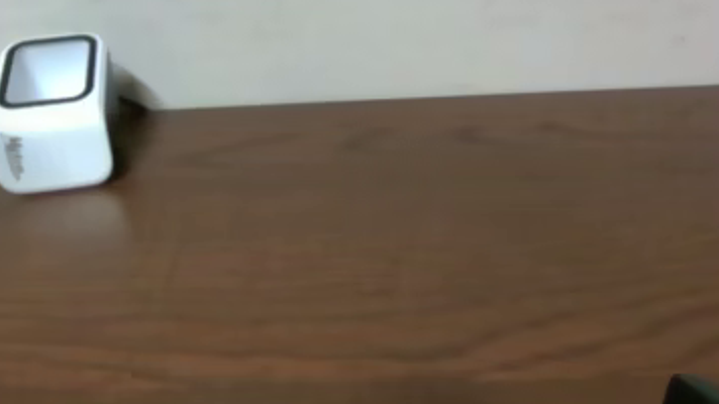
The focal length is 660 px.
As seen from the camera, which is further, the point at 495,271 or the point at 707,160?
the point at 707,160

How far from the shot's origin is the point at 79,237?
0.42 m

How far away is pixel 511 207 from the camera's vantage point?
44.2 cm

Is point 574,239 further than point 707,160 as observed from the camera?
No

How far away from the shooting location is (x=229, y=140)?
1.772ft

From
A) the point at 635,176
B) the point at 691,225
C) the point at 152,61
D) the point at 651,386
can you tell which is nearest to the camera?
the point at 651,386

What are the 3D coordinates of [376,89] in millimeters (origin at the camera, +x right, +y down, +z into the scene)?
(15, -103, 602)

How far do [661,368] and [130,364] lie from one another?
25.9cm

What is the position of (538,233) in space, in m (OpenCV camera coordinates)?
(0.111, 0.019, 0.415)

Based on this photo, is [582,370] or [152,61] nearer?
[582,370]

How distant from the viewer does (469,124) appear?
551 mm

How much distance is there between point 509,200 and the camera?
449 mm

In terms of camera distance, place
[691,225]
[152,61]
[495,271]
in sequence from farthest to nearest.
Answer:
1. [152,61]
2. [691,225]
3. [495,271]

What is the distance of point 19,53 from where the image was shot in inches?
19.62

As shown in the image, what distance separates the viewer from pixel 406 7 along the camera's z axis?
56.4 cm

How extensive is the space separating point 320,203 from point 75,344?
0.605 ft

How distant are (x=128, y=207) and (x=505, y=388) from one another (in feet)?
0.94

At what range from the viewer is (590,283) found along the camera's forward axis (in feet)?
1.22

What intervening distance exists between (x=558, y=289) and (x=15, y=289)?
0.32m

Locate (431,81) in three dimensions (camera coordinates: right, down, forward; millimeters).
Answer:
(64, -109, 600)

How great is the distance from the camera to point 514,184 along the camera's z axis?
46.5cm

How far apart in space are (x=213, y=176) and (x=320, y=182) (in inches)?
3.28

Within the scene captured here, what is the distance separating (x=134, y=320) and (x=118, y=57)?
0.31 metres
